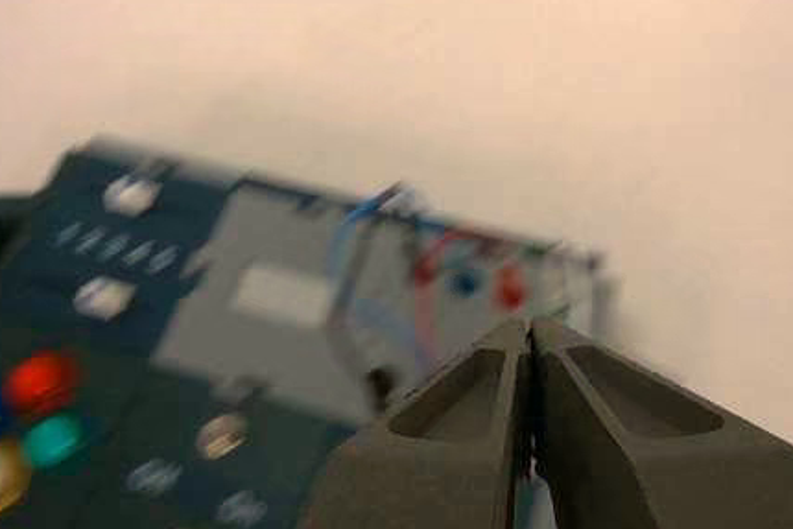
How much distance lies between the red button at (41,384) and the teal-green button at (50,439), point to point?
2.8 cm
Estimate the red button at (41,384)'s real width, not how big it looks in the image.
3.1 cm
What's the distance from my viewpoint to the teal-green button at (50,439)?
36.0 cm
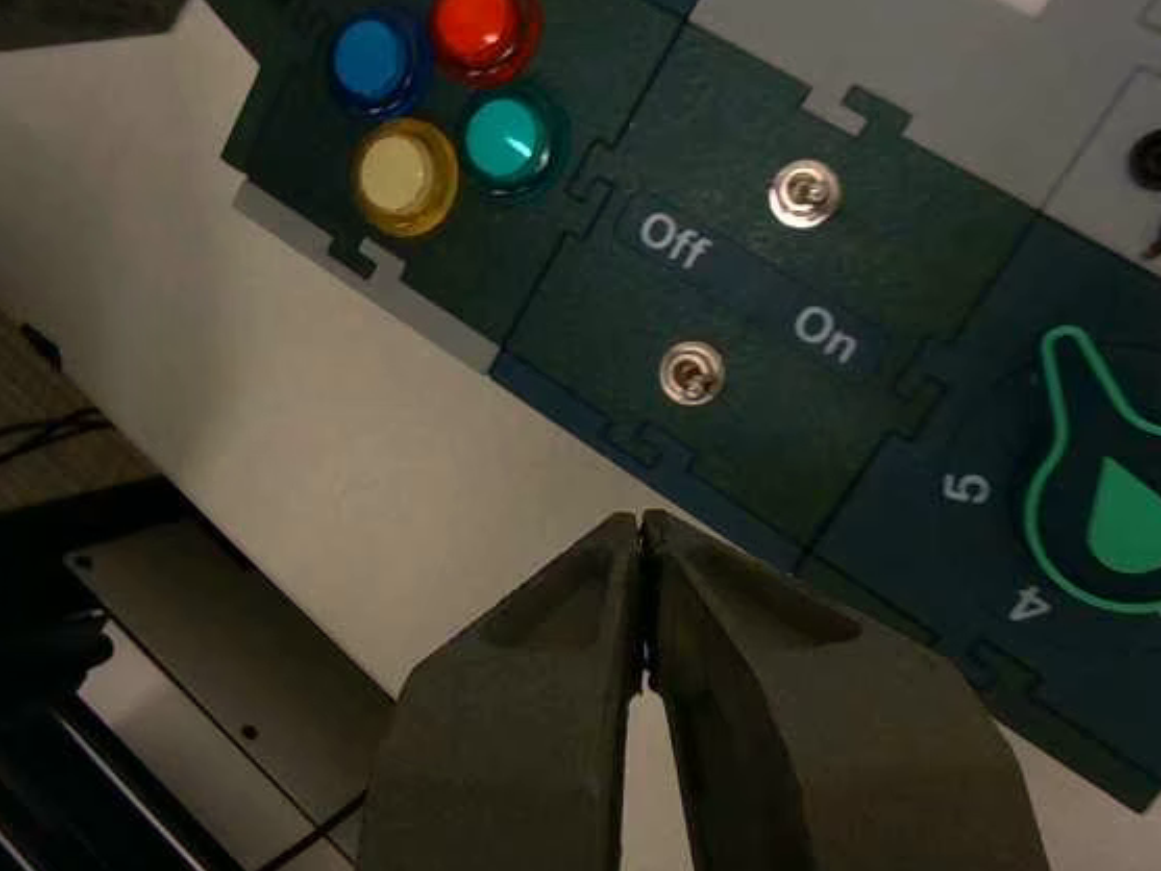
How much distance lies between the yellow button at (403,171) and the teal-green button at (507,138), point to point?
3.2 cm
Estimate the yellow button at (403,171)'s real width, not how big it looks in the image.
2.9 cm
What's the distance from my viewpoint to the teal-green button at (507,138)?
23.3 cm
